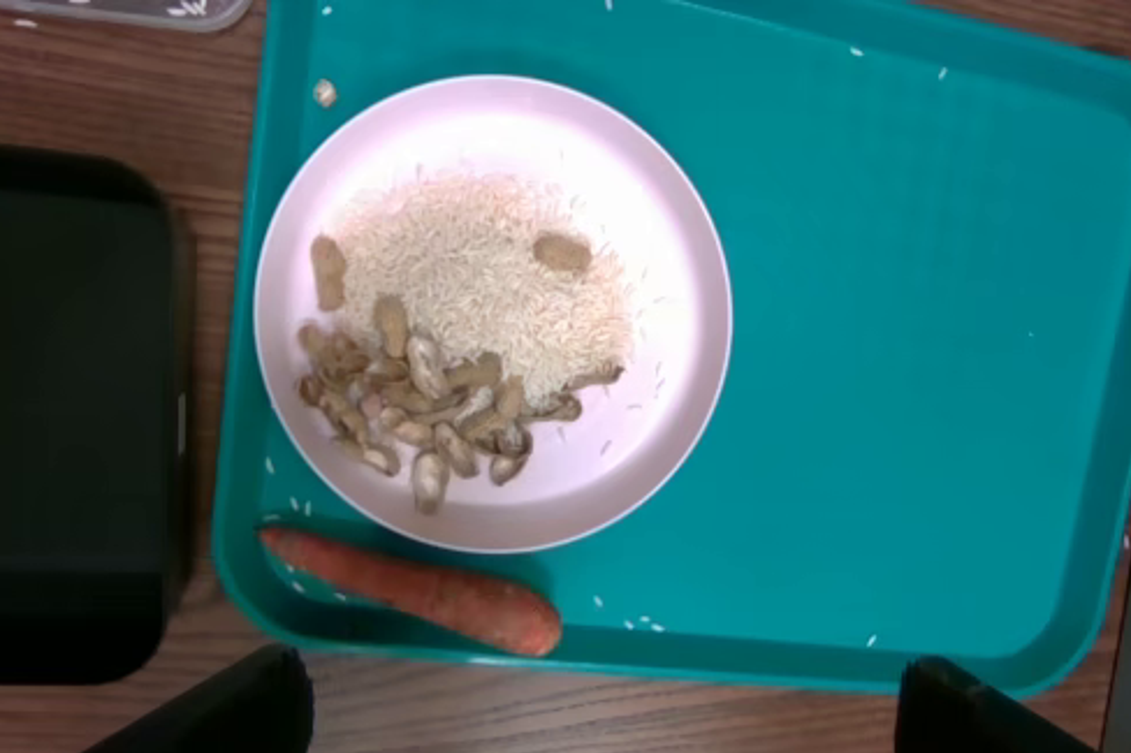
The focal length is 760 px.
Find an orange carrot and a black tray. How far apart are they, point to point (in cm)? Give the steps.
Orange carrot: at (409, 589), depth ≈ 30.1 cm
Black tray: at (3, 397), depth ≈ 28.6 cm
Offset across the image ≈ 17.1 cm
Depth offset = 30.1 − 28.6 = 1.5 cm
Distance = √(offset across the image² + depth offset²) = √(17.1² + 1.5²) = 17.2 cm
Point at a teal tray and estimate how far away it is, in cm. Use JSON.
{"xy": [930, 348], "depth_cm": 35.1}
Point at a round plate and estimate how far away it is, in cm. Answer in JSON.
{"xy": [490, 313], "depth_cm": 29.8}
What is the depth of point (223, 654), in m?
0.316
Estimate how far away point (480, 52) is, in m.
0.299
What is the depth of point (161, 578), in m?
0.303
